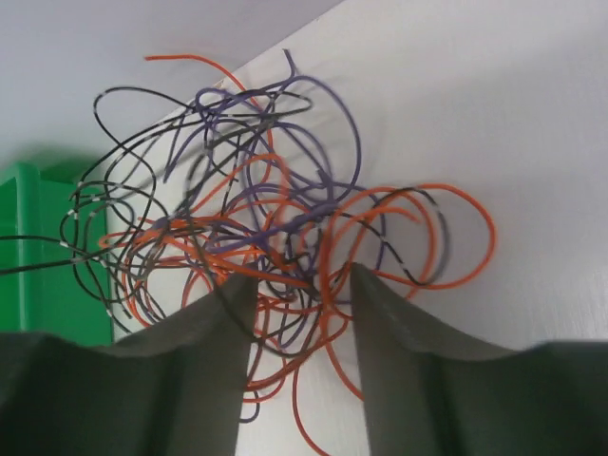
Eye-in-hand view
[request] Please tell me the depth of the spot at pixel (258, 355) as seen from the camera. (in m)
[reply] It's about 0.231 m away.
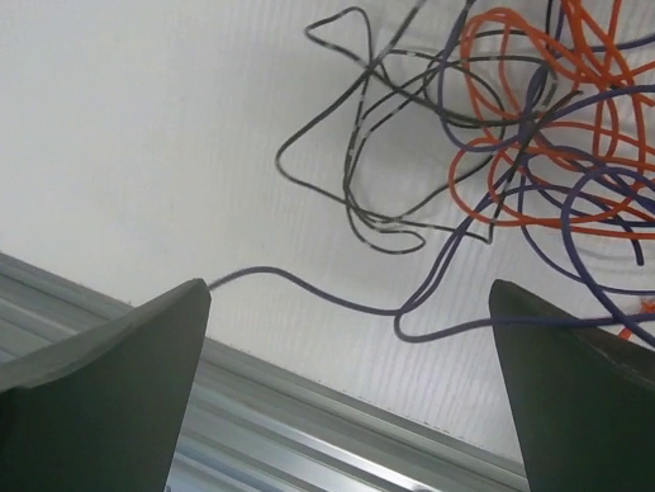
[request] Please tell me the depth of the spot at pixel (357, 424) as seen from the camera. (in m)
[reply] It's about 0.286 m away.
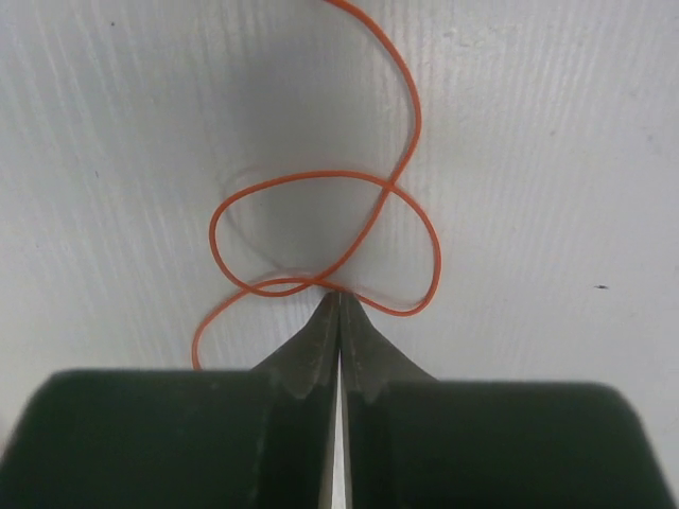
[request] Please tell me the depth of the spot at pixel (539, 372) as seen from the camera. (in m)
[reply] It's about 0.189 m away.
